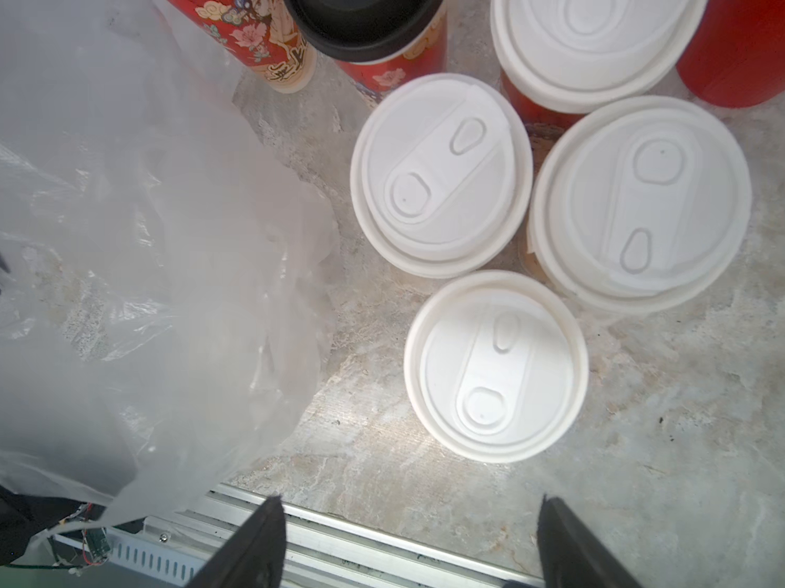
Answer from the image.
(1) Nudge the white lid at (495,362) a little rightward in the picture: are the white-lidded cup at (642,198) and the white lid then further apart or closer together?
A) further apart B) closer together
Solution: B)
(2) From the camera's perspective, should a hand pushing the white-lidded cup sideways away from the gripper start on its right or left side?
A) right B) left
Solution: B)
(3) If the screen darkens row by row starting at the bottom, which of the white-lidded cup or the white lid goes dark first?
A) the white lid B) the white-lidded cup
Solution: A)
